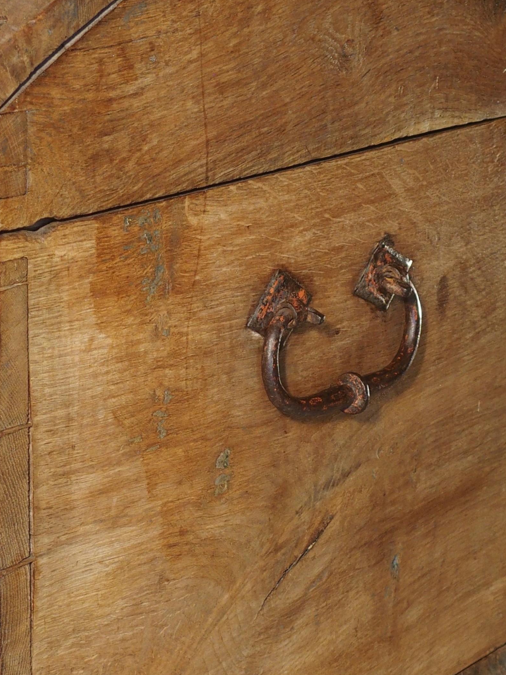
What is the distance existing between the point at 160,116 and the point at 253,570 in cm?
41

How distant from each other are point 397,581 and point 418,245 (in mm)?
330

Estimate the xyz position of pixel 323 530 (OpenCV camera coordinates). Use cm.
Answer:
(6, 17, 138)

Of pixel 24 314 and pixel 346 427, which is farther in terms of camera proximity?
pixel 346 427

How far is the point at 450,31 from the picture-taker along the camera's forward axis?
1355 mm

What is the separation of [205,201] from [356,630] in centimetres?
49

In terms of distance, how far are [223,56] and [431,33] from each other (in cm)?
27

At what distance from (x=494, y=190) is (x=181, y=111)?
452 mm

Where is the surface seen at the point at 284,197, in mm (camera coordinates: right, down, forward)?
(25, -111, 1245)

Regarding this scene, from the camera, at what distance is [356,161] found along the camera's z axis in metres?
1.31

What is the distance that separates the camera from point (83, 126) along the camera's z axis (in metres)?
1.05

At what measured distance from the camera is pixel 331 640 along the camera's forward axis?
4.71ft

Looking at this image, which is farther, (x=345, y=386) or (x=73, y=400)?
(x=345, y=386)

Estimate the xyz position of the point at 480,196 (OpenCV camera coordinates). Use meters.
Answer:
(0.21, -0.13, 1.46)

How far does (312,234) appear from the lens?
129cm

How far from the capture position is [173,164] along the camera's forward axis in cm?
113

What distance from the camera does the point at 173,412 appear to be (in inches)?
47.0

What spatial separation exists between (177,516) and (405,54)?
0.43m

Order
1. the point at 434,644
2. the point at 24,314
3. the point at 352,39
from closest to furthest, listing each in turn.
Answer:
the point at 24,314
the point at 352,39
the point at 434,644

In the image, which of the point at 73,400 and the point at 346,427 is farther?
the point at 346,427

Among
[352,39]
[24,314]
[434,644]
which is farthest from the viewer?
[434,644]

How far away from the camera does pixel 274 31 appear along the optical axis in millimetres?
1178

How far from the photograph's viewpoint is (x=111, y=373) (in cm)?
113
